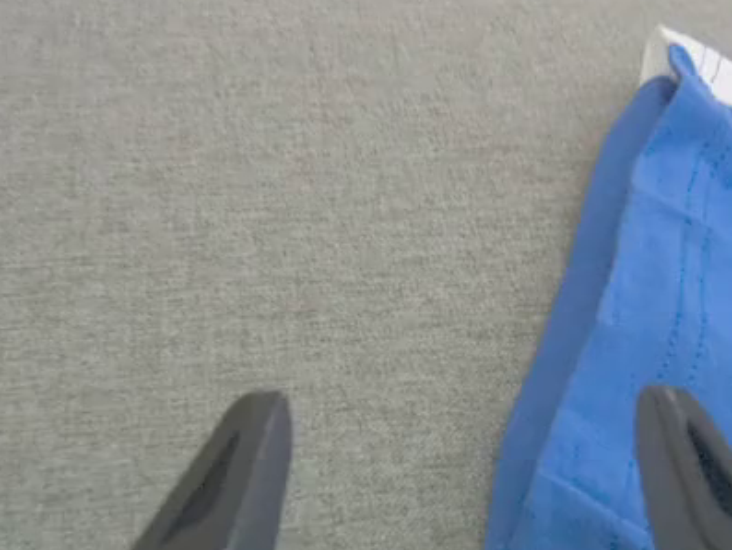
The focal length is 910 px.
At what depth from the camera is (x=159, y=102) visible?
0.23m

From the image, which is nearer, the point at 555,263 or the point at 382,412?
the point at 382,412

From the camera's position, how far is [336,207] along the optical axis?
20.9 centimetres

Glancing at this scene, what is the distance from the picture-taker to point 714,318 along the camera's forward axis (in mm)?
174

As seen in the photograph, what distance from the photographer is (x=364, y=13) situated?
267 millimetres

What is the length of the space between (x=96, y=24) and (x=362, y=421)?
0.15m

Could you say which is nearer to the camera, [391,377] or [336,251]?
[391,377]

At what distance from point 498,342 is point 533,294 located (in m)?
0.02

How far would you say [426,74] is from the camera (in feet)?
0.81

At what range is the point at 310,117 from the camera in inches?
9.06

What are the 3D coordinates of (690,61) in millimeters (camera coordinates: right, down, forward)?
(81, -53, 224)

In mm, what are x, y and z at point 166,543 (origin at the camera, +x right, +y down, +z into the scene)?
(-18, 25, 83)

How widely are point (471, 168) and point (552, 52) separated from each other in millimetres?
59

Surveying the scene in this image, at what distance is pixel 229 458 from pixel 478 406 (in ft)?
0.29

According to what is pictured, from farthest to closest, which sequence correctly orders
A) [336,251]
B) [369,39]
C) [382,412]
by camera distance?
[369,39]
[336,251]
[382,412]

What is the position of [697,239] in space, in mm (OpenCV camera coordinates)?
(71, -8, 190)

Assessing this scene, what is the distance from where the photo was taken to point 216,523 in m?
0.08

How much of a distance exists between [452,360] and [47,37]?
0.476 feet

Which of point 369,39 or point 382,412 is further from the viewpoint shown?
point 369,39

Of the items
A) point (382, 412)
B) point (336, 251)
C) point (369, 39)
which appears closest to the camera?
point (382, 412)

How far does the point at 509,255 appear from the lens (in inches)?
7.92

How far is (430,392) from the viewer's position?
0.18m

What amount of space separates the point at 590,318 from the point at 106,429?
9.5 centimetres
